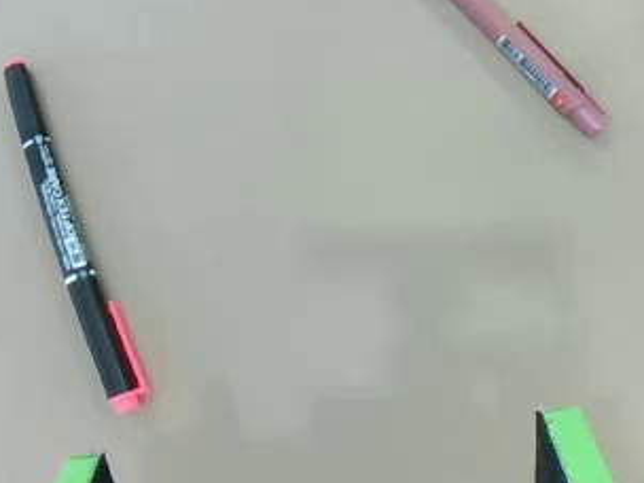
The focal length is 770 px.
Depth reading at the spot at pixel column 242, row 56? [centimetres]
26.5 cm
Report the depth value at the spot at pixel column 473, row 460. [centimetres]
24.2 cm
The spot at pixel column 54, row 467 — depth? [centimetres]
26.3 cm
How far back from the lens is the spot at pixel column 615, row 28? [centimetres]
24.7 cm
